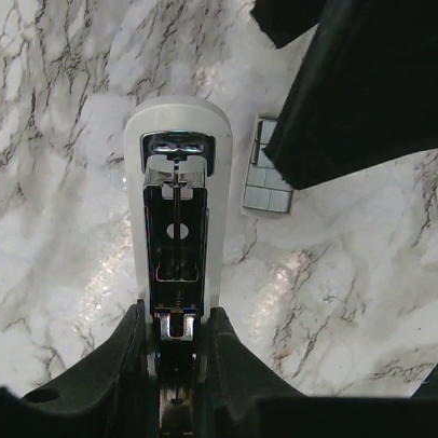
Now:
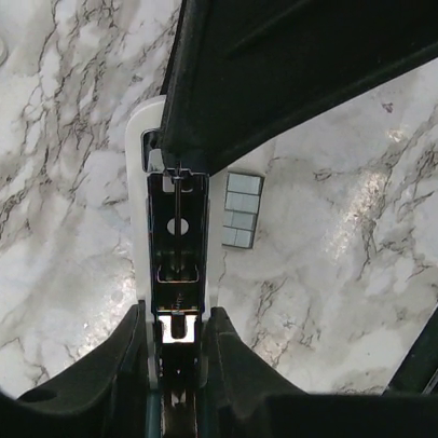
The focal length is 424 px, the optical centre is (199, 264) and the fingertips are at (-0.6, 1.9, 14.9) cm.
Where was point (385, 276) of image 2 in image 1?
out of view
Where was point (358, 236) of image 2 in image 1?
[418, 194]
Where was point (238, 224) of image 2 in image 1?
[273, 184]
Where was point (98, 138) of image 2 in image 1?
[96, 77]
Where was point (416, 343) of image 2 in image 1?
out of view
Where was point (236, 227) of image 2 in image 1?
[270, 187]
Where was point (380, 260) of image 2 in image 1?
out of view
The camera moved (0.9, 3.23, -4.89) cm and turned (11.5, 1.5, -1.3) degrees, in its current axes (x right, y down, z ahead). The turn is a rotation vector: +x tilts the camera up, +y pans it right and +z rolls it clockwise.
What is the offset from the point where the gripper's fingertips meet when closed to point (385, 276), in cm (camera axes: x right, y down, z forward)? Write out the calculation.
In image 1: out of view, so can't triangulate
Depth ≈ 30.8 cm
Right of the camera = (x − centre x) × depth ÷ focal length = (385 − 199) × 30.8 ÷ 424 = 13.5 cm
Down from the camera = (y − centre y) × depth ÷ focal length = (276 − 264) × 30.8 ÷ 424 = 0.9 cm
From the fingertips = (right, down, depth) − fingertips = (13.5, 0.9, 30.8) − (-0.6, 1.9, 14.9) = (14.1, -1.0, 15.9) cm
If I closed now, would that point be between the fingertips? no
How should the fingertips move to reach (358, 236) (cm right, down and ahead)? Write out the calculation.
In image 1: (418, 194)
Lens distortion: small
Corrected for the turn = (418, 194) rotated by (-11.5, -1.5, 1.3) degrees = (402, 285)
Disparity in y = 285 − 236 = 49 px
Pixels from centre = 285 − 264 = 21 px
Depth = (focal length × move down − pixels from centre × move ahead) ÷ disparity = (424 × 3.23 − 21 × (-4.89)) ÷ 49 = (1369.52 − (-102.69)) ÷ 49 = 1472.21 ÷ 49 = 30.0 cm
Right of the camera = (x − centre x) × depth ÷ focal length = (358 − 199) × 30.0 ÷ 424 = 11.2 cm
Down from the camera = (y − centre y) × depth ÷ focal length = (236 − 264) × 30.0 ÷ 424 = -2.0 cm
From the fingertips = (right, down, depth) − fingertips = (11.2, -2.0, 30.0) − (-0.6, 1.9, 14.9) = (11.8, -3.9, 15.1) cm
If I closed now, would that point be between the fingertips? no
